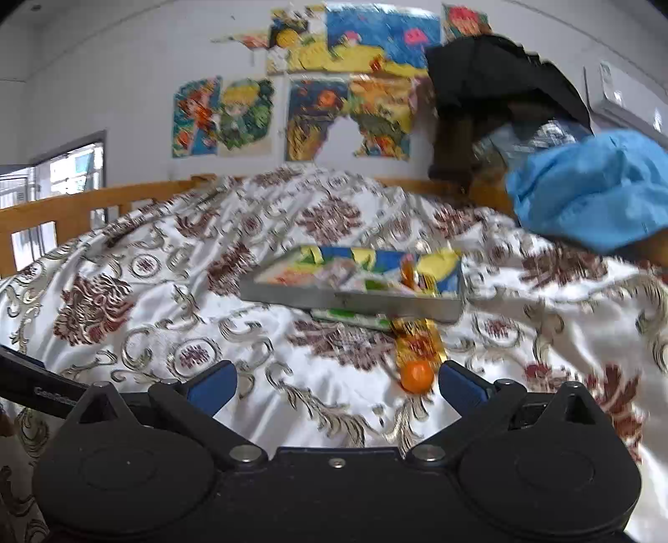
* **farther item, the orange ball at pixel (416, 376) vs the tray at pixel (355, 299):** tray
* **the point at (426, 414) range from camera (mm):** 245
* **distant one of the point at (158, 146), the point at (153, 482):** point at (158, 146)
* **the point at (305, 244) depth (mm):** 739
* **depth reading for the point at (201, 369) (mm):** 315
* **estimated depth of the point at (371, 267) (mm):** 651
